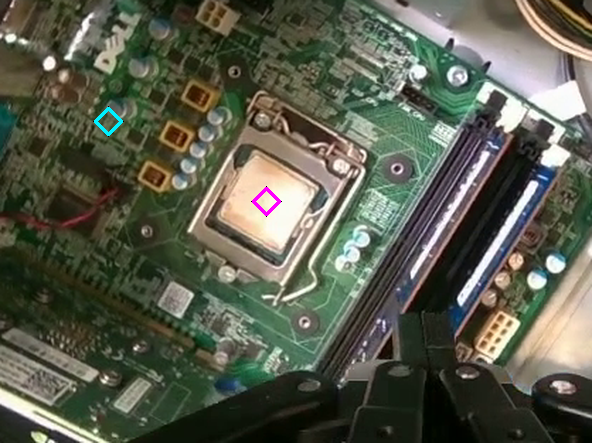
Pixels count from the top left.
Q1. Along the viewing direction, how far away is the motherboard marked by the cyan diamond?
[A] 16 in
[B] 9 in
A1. B

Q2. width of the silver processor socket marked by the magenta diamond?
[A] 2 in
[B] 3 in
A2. A

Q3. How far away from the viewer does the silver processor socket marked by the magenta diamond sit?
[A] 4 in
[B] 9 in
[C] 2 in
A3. B

